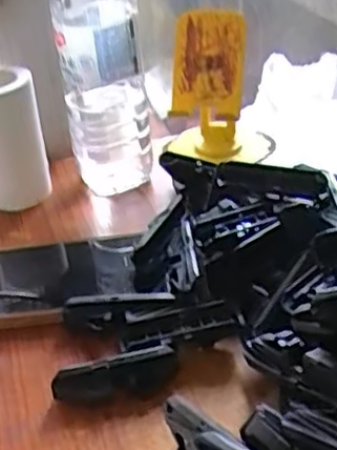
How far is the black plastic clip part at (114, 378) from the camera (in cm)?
41.1
